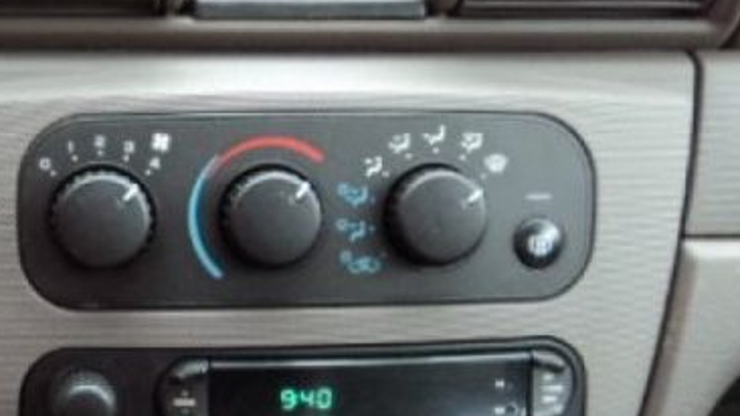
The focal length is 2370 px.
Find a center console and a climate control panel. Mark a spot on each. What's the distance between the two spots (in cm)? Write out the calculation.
Center console: at (290, 307), depth: about 83.5 cm
Climate control panel: at (306, 209), depth: about 81.4 cm
Difference across the image: about 3.4 cm
Depth difference = 83.5 - 81.4 = 2.1 cm
Distance = sqrt(difference across the image^2 + depth difference^2) = sqrt(3.4^2 + 2.1^2) = 4.0 cm
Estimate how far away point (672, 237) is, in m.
0.865
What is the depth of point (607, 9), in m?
0.837
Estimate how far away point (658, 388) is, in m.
0.888
